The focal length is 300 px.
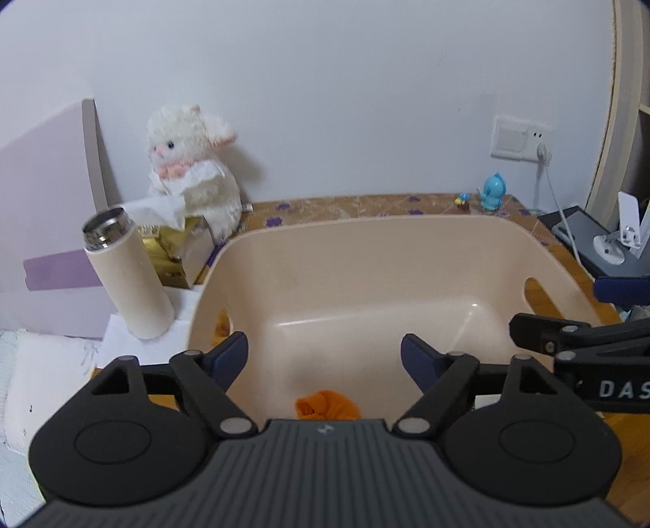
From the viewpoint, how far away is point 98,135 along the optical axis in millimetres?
435

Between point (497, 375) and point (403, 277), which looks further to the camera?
point (403, 277)

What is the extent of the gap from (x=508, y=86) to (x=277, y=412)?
25.96 inches

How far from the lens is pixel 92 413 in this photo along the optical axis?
0.052 m

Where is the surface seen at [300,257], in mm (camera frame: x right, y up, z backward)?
(-26, 8, -290)

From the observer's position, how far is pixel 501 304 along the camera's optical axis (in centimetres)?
29.7

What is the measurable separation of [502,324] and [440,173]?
0.371 metres

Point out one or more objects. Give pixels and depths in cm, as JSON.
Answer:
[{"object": "cream thermos", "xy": [126, 276], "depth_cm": 26.0}, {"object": "beige plastic basin", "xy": [366, 260], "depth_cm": 29.9}, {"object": "orange cloth", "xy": [327, 408], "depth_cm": 23.6}, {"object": "gold tissue box", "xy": [175, 256], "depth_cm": 35.8}, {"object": "white plush lamb", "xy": [191, 170], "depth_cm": 39.9}]

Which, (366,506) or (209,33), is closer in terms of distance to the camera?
(366,506)

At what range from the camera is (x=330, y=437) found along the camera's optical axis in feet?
0.187

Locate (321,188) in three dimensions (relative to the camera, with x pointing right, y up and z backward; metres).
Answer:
(-0.013, 0.149, -0.569)

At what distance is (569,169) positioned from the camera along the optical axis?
0.555 meters

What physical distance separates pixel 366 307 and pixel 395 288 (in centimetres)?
3.8

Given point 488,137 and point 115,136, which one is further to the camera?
point 488,137

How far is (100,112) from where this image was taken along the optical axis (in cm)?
40.7

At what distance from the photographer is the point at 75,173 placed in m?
0.407

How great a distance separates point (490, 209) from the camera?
52.8 centimetres

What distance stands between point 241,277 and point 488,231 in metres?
0.251
